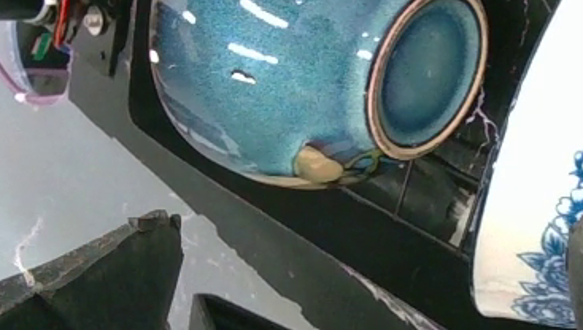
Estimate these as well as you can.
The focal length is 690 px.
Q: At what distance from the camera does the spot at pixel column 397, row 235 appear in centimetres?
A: 29.3
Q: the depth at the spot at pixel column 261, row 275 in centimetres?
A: 41.8
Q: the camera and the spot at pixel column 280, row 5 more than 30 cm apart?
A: No
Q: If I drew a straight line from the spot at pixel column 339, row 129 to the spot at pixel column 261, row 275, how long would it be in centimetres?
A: 22.3
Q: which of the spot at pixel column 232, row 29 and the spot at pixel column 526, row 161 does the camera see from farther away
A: spot at pixel column 232, row 29
